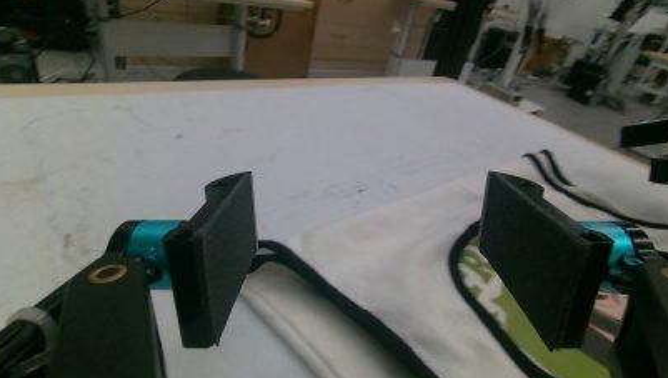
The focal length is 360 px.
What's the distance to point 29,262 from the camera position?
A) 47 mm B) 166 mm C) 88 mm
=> B)
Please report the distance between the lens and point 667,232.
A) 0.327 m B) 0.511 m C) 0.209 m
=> A)
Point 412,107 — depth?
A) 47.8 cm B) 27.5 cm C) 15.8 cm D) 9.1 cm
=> A)
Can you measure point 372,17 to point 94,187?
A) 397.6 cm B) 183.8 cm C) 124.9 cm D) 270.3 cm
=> D)
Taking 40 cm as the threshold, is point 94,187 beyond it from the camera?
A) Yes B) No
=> B)
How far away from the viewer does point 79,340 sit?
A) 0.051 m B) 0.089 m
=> A)
